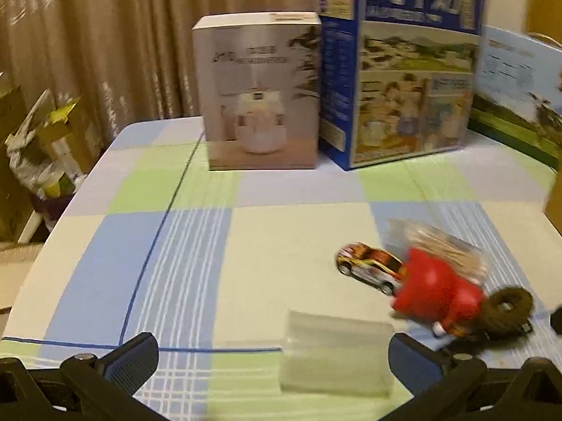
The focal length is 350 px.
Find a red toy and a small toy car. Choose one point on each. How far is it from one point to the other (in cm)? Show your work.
Red toy: at (434, 295), depth: about 23.5 cm
Small toy car: at (360, 261), depth: about 28.3 cm
Difference in the image plane: about 5.1 cm
Depth difference = 28.3 - 23.5 = 4.8 cm
Straight-line distance = sqrt(difference in the image plane^2 + depth difference^2) = sqrt(5.1^2 + 4.8^2) = 7.0 cm
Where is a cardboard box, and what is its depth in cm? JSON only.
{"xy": [70, 137], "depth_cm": 79.8}
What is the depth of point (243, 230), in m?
0.342
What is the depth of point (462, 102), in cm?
42.1
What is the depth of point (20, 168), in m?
0.766
